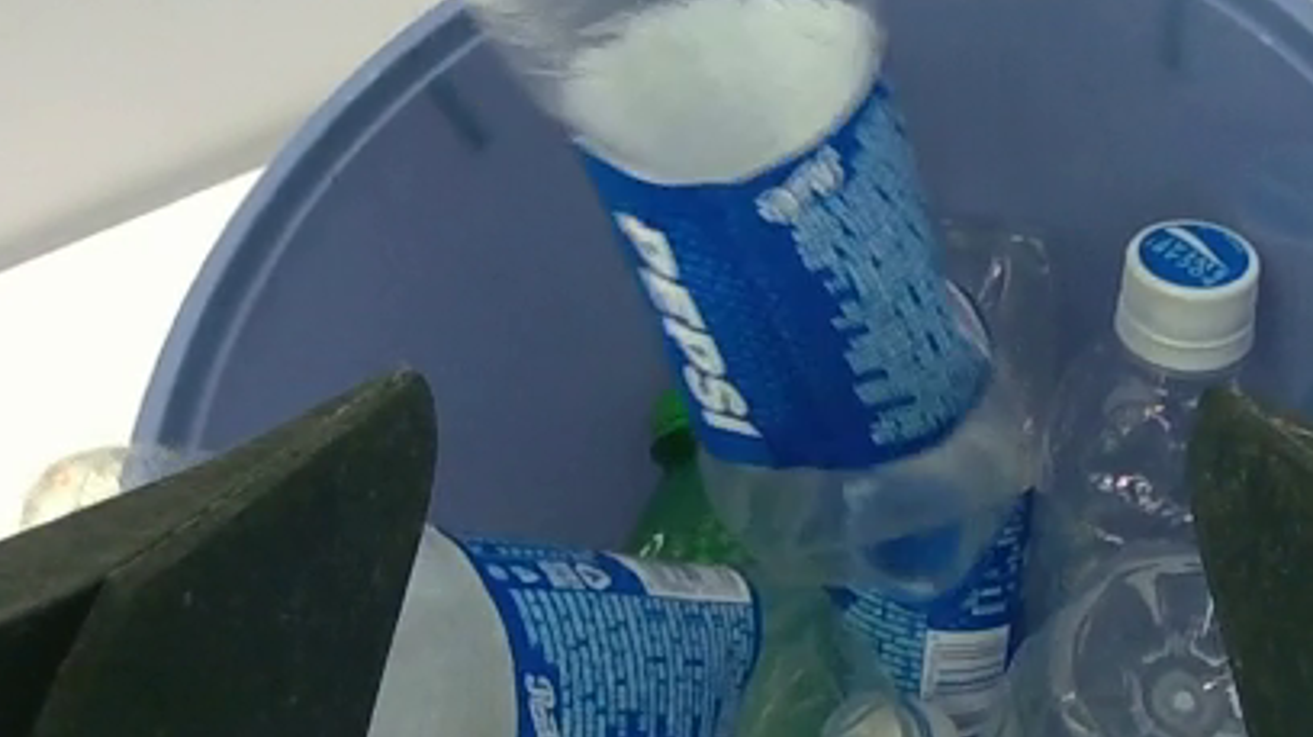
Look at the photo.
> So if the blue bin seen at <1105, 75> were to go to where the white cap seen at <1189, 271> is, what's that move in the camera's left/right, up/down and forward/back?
right: 1.6 centimetres, then down: 4.3 centimetres, then back: 1.0 centimetres
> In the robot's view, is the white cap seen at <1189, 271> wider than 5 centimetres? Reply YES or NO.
NO
